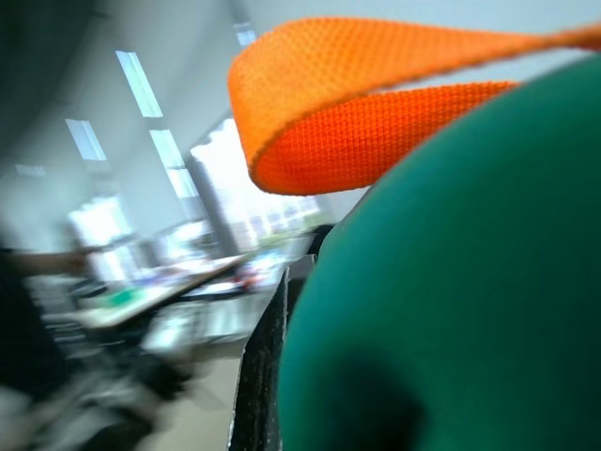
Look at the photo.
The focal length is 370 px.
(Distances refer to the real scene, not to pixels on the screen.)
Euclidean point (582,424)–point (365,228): 46 mm
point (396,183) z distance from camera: 61 mm
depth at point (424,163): 59 mm
